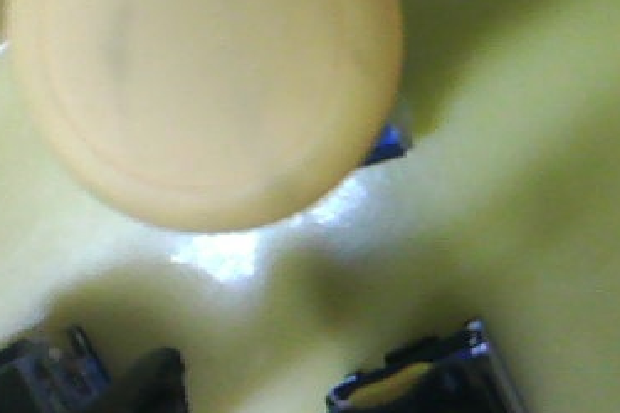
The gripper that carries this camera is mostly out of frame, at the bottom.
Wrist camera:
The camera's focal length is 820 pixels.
Give the lateral move that would center the gripper on the yellow button. Measure in cm. Format: JSON Positive means left.
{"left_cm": 2.1}
How far is the yellow button displaced vertically from the end effector's aim, in the end effector frame (cm)? Format: JSON Count up as positive.
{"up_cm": 5.8}
